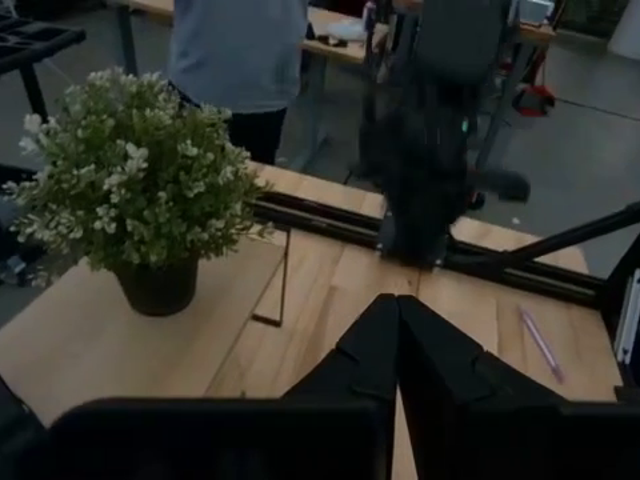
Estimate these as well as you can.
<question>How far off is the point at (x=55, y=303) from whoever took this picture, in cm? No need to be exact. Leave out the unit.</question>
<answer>44</answer>
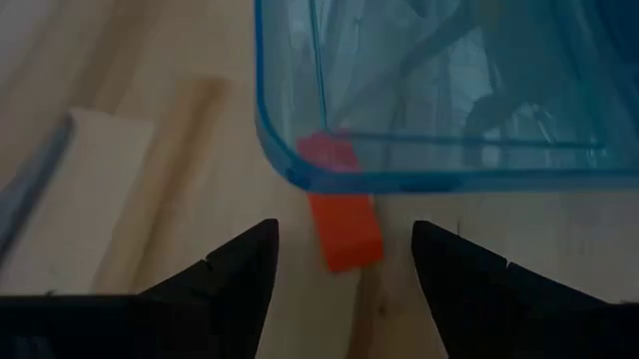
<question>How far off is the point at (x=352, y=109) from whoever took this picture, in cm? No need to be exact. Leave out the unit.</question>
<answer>12</answer>
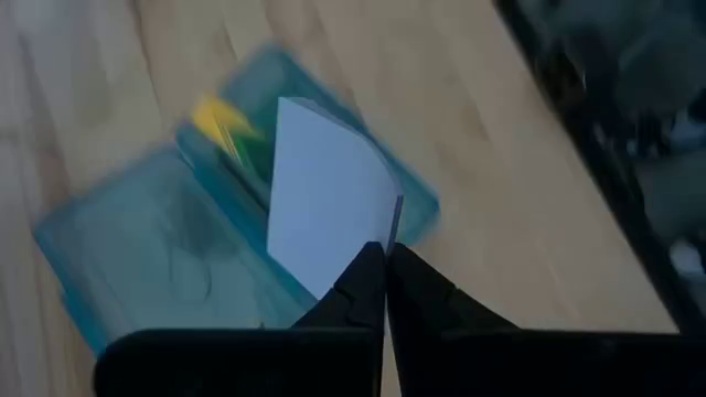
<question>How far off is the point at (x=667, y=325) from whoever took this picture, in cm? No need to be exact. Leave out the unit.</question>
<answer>26</answer>
